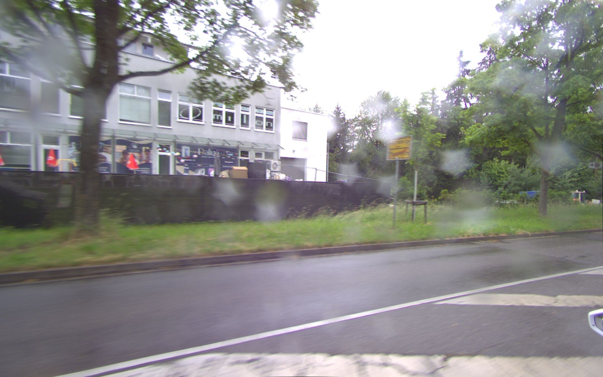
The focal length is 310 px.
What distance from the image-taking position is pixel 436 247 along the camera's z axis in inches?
370

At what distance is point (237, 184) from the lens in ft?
43.4

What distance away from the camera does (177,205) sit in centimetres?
1200

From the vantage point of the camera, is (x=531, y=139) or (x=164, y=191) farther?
(x=531, y=139)

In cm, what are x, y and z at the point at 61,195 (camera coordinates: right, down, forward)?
(-796, 15, 1015)

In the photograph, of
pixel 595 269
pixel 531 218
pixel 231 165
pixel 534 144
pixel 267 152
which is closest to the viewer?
pixel 595 269

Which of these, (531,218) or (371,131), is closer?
(531,218)

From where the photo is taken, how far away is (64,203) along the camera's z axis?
1019 centimetres

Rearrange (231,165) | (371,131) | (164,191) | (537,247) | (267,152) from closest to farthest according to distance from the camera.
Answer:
(537,247)
(164,191)
(231,165)
(267,152)
(371,131)

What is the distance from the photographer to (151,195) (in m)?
11.5

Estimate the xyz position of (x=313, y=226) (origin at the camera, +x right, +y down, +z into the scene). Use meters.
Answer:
(0.27, 0.98, 8.95)

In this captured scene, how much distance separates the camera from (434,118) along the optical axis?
39.4ft

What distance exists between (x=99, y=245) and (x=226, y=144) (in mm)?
18971

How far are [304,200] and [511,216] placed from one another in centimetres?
962

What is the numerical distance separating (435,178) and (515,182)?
11.8m

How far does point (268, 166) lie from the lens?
25.8m

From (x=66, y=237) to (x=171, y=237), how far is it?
2073mm

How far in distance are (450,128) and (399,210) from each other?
165 ft

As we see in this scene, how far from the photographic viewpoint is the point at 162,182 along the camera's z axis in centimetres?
1171

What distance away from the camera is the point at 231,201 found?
13.1 m

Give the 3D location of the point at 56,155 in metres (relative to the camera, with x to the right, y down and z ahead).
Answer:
(-14.53, -1.96, 18.16)

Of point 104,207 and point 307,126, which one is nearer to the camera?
point 104,207

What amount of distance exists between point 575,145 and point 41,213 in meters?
31.5
